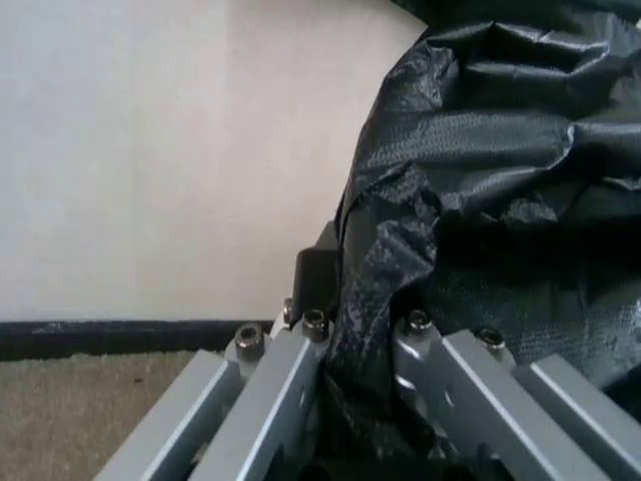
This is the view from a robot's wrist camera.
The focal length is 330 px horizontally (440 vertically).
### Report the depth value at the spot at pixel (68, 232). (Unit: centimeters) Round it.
About 32 centimeters.

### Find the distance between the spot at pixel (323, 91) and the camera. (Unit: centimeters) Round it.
The camera is 30 centimeters from the spot at pixel (323, 91).

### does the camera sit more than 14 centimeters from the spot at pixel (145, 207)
yes

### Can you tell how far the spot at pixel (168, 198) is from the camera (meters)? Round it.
The depth is 0.32 meters.

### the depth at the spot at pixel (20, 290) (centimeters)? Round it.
34 centimeters.

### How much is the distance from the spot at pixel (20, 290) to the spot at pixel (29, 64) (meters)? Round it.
About 0.20 meters, straight-line.

